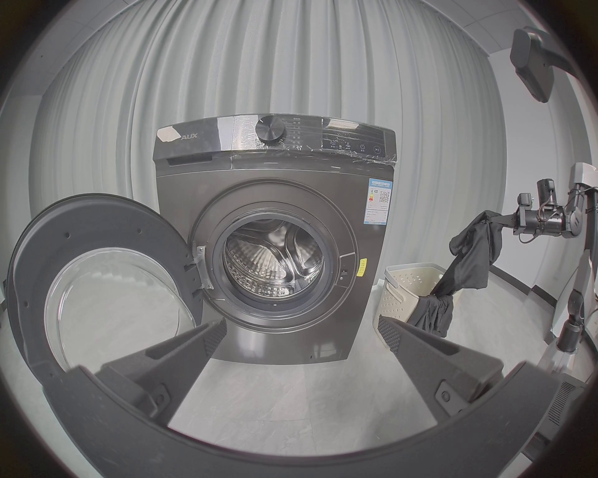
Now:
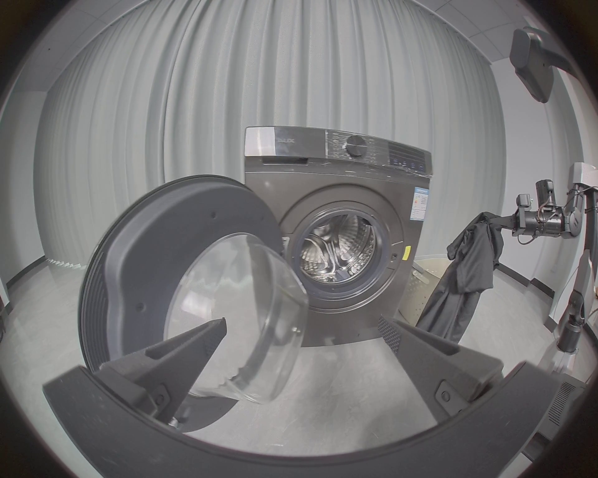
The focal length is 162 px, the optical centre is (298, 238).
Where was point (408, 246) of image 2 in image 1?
[364, 259]
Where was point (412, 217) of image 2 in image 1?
[367, 221]
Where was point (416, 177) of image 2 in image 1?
[369, 164]
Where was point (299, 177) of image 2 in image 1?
[205, 177]
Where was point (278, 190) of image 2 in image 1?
[186, 194]
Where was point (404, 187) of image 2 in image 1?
[350, 179]
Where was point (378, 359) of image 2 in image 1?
[334, 385]
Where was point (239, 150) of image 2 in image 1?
hidden
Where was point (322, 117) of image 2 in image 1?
[285, 109]
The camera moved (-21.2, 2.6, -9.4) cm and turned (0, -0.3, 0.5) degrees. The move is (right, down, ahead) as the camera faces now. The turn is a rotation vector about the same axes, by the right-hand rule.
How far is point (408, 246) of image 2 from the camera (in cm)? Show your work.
Same point in image 1: (364, 259)
Lens distortion: too large to triangulate
Depth by eye ≈ 50.8 cm
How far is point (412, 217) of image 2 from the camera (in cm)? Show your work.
Same point in image 1: (367, 221)
Lens distortion: too large to triangulate
Depth by eye ≈ 47.4 cm
